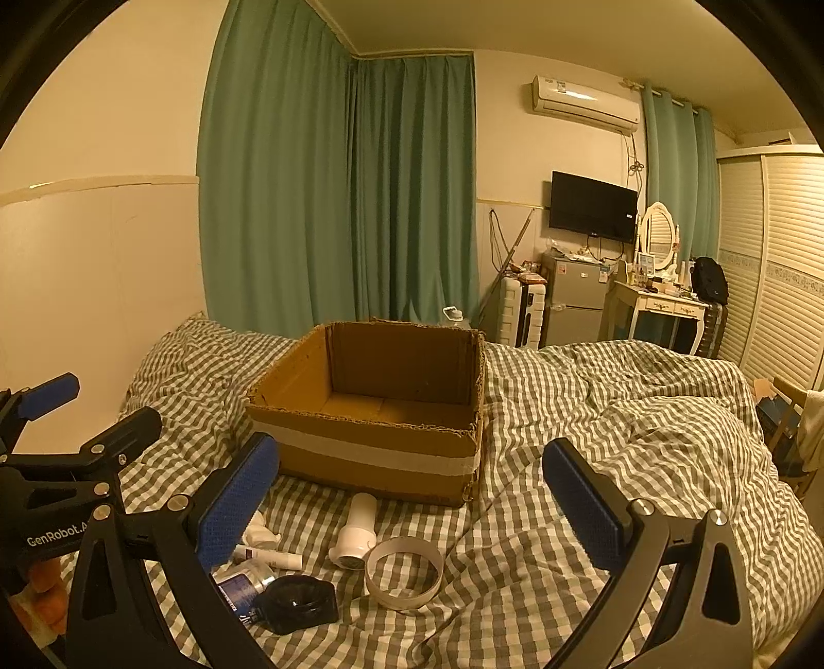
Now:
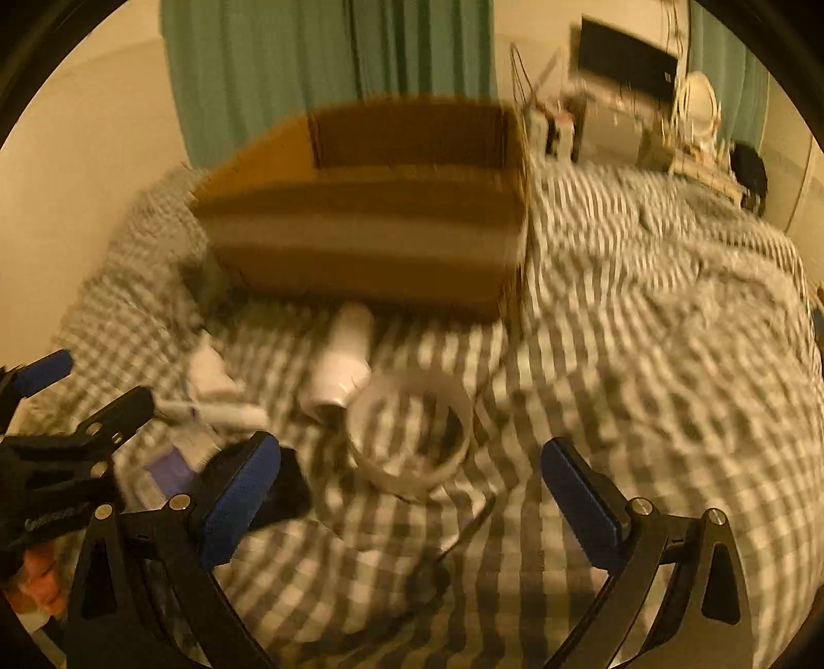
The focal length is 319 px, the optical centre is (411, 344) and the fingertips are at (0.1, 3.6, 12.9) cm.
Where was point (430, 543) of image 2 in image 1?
[419, 634]
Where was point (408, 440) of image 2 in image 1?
[402, 581]
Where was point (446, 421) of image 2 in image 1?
[427, 569]
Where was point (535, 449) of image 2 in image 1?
[481, 583]
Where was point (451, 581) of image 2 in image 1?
[433, 651]
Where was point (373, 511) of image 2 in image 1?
[382, 619]
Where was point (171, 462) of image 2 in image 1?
[238, 581]
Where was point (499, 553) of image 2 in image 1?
[458, 633]
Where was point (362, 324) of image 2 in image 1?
[370, 506]
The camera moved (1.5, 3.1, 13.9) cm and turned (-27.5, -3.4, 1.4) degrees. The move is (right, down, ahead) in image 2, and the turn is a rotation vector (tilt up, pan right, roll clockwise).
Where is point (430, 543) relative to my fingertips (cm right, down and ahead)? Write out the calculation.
Same point in image 1: (419, 634)
Lens distortion: too large to triangulate
Estimated depth ≈ 13.8 cm
Right of the camera ≈ 0.9 cm
Down from the camera ≈ 10.1 cm
Offset = (right, down, depth) − fingertips = (0.9, 10.1, 13.8) − (0.1, 3.6, 12.9) = (0.8, 6.5, 0.9) cm
Is that point where the fingertips would close? no
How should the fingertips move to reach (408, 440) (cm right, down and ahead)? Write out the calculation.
Same point in image 1: (402, 581)
Lens distortion: too large to triangulate
Estimated depth ≈ 21.2 cm
Right of the camera ≈ -0.2 cm
Down from the camera ≈ 6.6 cm
Offset = (right, down, depth) − fingertips = (-0.2, 6.6, 21.2) − (0.1, 3.6, 12.9) = (-0.3, 3.0, 8.3) cm
Is that point where the fingertips would close? no
